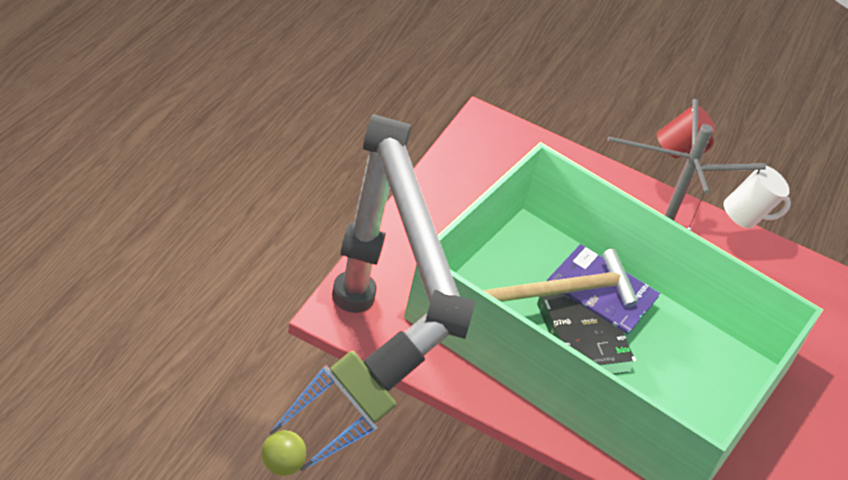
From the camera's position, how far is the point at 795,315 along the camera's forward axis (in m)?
2.341

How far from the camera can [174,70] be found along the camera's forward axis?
3.733m

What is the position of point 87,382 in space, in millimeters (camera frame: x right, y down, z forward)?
(-757, 320, 2954)

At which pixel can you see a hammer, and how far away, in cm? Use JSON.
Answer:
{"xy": [574, 284], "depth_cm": 236.3}

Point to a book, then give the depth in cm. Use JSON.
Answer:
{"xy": [604, 296], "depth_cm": 241.8}

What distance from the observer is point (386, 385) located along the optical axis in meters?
1.950

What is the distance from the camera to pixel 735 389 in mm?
2371

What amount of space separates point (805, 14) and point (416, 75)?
145.8cm

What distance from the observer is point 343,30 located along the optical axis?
3985 millimetres

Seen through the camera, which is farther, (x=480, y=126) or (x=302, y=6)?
(x=302, y=6)

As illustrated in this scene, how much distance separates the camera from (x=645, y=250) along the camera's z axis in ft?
8.109

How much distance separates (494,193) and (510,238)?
17.4 cm

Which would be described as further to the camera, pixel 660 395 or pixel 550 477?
pixel 550 477

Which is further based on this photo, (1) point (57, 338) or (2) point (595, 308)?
(1) point (57, 338)

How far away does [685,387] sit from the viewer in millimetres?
2355

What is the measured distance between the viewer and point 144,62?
3.736 m

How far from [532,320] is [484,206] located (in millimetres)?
227

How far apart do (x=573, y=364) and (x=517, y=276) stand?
0.352 meters

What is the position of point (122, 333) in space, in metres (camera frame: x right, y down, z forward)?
(-0.703, 0.218, 3.064)
